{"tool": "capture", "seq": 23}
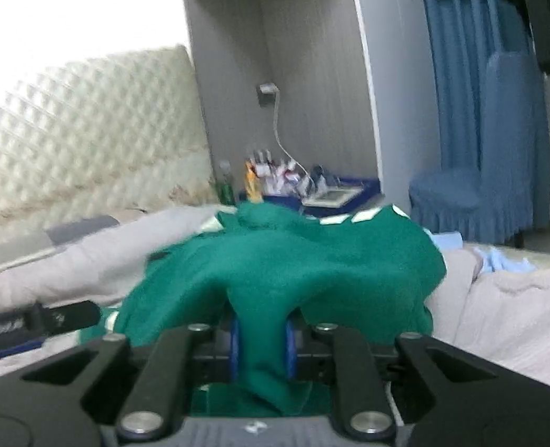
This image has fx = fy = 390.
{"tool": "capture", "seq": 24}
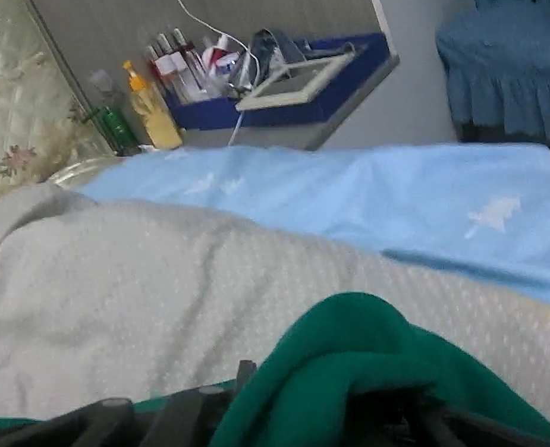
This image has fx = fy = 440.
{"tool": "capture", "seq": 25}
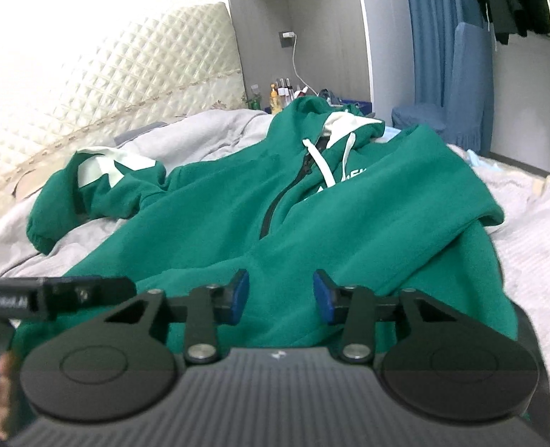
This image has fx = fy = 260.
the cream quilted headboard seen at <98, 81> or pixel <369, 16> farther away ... pixel <369, 16>
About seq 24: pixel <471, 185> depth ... 0.28 m
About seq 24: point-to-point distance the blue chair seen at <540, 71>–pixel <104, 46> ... 0.96 m
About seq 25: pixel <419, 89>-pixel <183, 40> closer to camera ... pixel <183, 40>
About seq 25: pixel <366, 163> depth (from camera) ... 0.41 m
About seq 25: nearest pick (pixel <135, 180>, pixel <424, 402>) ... pixel <424, 402>
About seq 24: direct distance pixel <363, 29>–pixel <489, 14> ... 0.52 m
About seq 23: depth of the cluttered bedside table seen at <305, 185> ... 1.44 m
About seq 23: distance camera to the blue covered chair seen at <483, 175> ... 1.33 m
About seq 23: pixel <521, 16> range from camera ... 1.30 m
